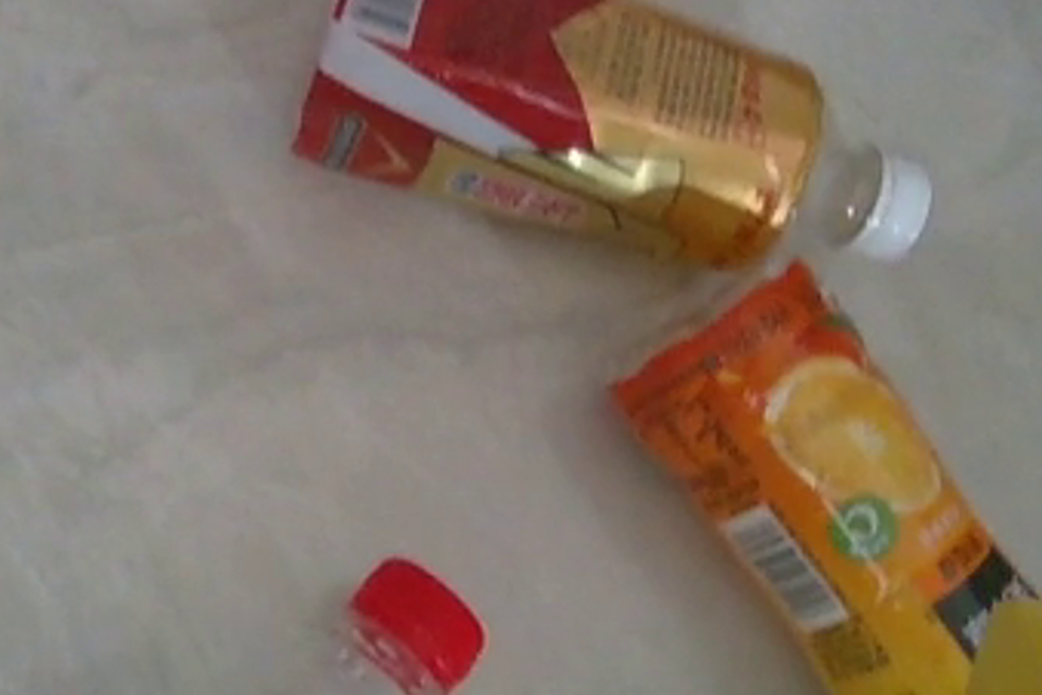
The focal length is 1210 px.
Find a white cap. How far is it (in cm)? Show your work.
Location: (902, 210)
Endpoints: (876, 261), (915, 164)
Span in the image = sqrt((915 - 876)**2 + (261 - 164)**2) = 105 px
True span ~ 3.0 cm
Distance from the camera = focal length * true span / span in the image = 1210 * 3.0 / 105 = 34.6 cm
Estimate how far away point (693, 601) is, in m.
0.334
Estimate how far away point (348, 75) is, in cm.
30.8
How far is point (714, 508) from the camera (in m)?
0.310
